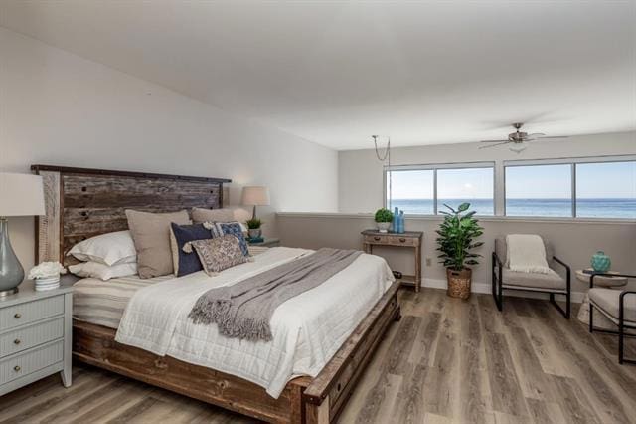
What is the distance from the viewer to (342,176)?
26.3 ft

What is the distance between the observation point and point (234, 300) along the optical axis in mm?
1913

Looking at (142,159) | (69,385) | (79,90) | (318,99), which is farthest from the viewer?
(318,99)

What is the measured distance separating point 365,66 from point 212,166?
226cm

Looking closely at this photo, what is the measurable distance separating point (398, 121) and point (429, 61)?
2155 millimetres

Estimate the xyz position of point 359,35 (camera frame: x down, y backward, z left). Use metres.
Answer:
(-1.28, -2.39, -0.30)

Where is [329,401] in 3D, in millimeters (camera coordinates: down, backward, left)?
(986, -1723, -60)

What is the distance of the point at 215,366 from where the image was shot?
1.82 meters

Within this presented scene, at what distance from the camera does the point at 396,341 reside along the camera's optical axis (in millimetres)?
2975

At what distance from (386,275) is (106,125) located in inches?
116

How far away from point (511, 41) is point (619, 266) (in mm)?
3200

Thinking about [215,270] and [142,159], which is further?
[142,159]

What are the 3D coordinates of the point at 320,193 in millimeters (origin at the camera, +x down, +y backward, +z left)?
(-401, -7223, -54)

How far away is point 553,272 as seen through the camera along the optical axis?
3.68m

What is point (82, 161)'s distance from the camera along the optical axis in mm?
2785

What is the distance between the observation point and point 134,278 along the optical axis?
2.48 metres

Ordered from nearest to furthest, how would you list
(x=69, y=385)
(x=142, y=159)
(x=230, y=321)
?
(x=230, y=321) < (x=69, y=385) < (x=142, y=159)

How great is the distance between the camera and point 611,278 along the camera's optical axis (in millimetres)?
3207

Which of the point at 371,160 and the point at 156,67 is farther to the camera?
the point at 371,160

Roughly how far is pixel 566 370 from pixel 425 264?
2.41m

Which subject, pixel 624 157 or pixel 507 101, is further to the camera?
pixel 624 157

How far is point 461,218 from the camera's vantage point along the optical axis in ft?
14.3

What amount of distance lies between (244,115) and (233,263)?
259 cm
